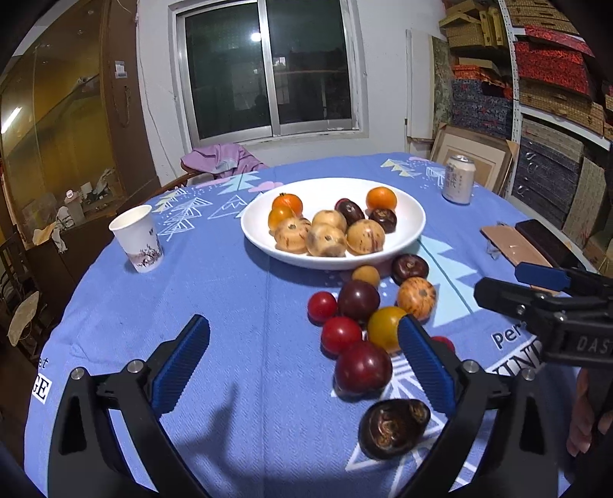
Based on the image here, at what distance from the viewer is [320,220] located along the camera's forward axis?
0.28 meters

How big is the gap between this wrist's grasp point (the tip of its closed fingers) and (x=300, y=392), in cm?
7.4

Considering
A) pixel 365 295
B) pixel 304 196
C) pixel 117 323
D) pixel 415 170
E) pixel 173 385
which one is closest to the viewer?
pixel 173 385

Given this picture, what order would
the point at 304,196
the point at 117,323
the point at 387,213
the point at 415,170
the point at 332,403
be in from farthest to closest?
1. the point at 415,170
2. the point at 304,196
3. the point at 387,213
4. the point at 117,323
5. the point at 332,403

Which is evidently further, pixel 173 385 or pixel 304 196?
pixel 304 196

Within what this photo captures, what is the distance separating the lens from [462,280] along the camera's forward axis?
0.740 feet

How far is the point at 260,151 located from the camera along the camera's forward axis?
134.6 cm

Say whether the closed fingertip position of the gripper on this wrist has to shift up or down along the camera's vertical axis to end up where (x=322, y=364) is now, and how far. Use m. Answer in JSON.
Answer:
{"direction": "down", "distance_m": 0.055}

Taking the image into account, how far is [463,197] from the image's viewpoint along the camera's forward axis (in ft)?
1.22

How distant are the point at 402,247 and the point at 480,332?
12.1cm

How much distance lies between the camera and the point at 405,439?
3.86 inches

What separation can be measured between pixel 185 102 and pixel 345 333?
5.285ft

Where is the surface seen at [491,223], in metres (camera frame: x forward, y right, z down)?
(0.317, 0.334, -0.051)

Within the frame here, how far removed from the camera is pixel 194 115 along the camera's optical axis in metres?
1.23

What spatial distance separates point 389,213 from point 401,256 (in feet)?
0.28

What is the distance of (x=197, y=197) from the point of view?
52.6 centimetres

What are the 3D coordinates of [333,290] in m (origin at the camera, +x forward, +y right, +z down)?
(0.242, 0.032, 0.039)

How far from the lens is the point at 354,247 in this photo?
262mm

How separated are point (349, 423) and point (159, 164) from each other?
62.63 inches

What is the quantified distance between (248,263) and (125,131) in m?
1.20

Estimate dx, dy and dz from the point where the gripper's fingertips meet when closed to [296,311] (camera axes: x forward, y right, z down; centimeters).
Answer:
(9.2, -0.6, 2.2)

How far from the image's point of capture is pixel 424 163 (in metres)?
0.58

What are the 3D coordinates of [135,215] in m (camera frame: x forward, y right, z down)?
(0.297, -0.259, -0.058)

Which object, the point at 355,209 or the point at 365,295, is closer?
the point at 365,295

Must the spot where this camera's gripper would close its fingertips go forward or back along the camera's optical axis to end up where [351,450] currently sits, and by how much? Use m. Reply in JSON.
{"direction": "back", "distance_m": 0.019}

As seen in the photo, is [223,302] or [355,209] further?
[355,209]

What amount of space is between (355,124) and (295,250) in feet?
4.86
